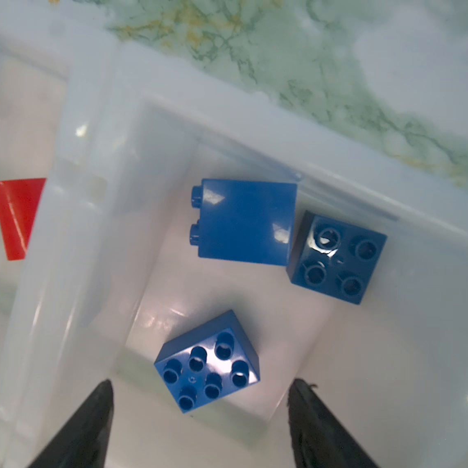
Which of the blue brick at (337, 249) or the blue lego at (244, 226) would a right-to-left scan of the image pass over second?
The blue lego
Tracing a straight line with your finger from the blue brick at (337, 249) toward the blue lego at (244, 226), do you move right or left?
Left
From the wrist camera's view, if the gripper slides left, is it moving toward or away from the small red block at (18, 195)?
Toward
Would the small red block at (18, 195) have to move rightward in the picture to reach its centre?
Yes
